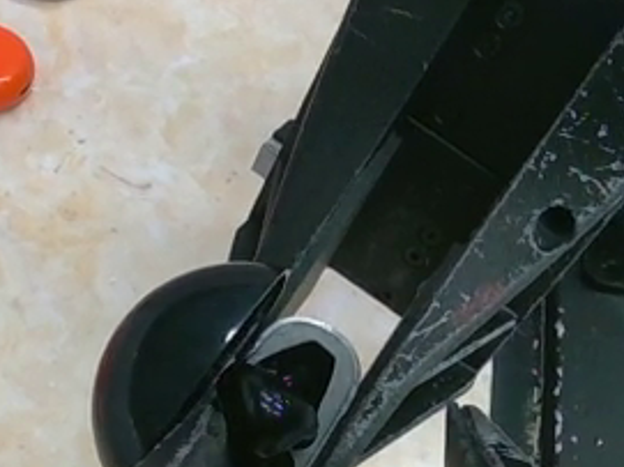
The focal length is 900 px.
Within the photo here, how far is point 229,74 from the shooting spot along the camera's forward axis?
0.492 meters

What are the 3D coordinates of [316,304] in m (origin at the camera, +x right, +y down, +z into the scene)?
(0.002, 0.034, 0.421)

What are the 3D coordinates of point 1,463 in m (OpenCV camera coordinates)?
(-0.123, 0.091, 0.350)

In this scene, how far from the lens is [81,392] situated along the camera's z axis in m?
0.374

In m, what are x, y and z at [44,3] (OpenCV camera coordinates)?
(-0.142, -0.122, 0.495)

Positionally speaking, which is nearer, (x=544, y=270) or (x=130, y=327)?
(x=130, y=327)

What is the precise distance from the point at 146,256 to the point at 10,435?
0.103m

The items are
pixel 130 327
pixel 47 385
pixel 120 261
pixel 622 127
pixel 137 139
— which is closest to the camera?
pixel 130 327

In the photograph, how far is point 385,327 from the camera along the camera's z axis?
42.1 cm

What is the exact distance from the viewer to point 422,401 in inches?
7.52

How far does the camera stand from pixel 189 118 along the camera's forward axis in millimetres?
470

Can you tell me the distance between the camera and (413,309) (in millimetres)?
173

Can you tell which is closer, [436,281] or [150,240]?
[436,281]

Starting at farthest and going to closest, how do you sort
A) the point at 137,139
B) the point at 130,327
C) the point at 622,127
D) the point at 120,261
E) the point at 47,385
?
the point at 137,139
the point at 120,261
the point at 47,385
the point at 622,127
the point at 130,327

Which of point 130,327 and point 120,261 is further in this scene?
point 120,261

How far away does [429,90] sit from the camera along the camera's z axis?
197 millimetres

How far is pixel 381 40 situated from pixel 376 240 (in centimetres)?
5.9

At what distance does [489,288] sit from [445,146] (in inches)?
1.68

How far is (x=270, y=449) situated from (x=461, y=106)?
8.8cm

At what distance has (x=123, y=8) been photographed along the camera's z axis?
504 millimetres

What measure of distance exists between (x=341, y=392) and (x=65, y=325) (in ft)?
0.836

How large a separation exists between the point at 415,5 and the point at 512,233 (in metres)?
0.046

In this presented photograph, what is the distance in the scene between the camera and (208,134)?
0.466 meters
